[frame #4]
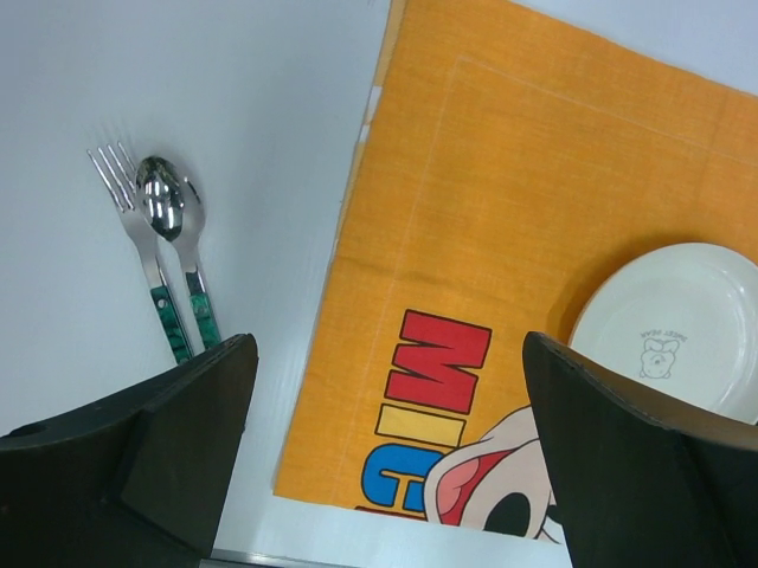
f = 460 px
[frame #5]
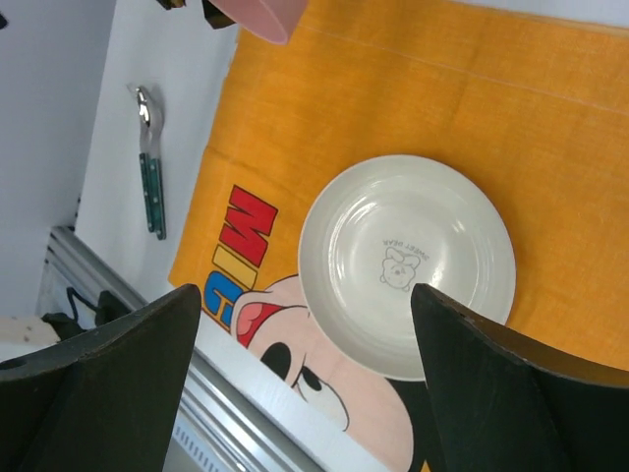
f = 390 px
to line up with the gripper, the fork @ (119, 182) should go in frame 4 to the right.
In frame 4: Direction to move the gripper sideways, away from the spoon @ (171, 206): right.
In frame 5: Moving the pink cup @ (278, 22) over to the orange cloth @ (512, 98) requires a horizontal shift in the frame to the right.
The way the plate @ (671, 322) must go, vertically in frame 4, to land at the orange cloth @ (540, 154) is up.
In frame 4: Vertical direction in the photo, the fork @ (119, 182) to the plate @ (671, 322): down.
